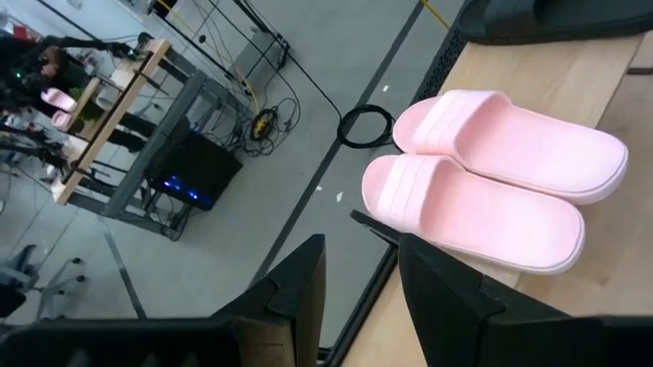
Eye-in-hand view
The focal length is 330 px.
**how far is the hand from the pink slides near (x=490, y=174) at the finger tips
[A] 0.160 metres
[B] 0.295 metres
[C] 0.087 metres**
B

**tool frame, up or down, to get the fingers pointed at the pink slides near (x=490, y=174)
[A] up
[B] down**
B

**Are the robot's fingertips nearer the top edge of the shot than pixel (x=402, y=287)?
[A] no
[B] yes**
B

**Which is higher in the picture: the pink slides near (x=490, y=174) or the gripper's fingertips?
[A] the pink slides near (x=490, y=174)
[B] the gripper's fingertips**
A

